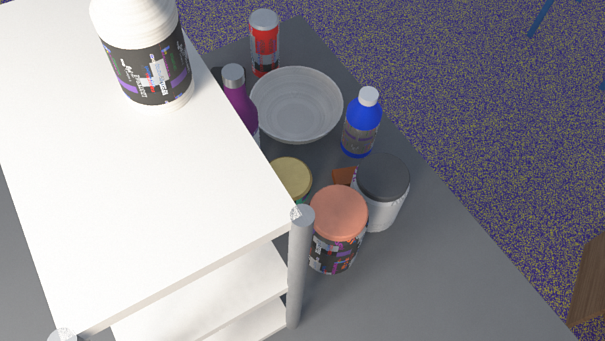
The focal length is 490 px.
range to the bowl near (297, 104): 915 millimetres
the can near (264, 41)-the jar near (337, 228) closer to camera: the jar
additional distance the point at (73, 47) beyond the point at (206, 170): 62 millimetres
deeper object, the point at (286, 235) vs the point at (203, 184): the point at (286, 235)
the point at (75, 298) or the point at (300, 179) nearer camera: the point at (75, 298)
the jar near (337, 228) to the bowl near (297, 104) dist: 345 millimetres
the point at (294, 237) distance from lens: 412 millimetres
